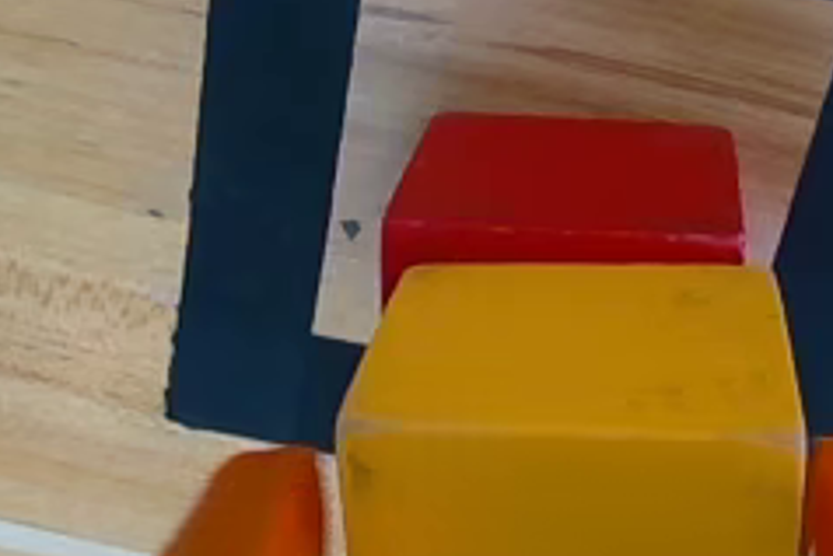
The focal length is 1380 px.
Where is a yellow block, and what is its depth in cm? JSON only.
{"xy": [572, 452], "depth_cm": 11.8}
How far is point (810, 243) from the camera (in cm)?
18.9
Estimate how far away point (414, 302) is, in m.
0.138
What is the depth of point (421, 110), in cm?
18.5
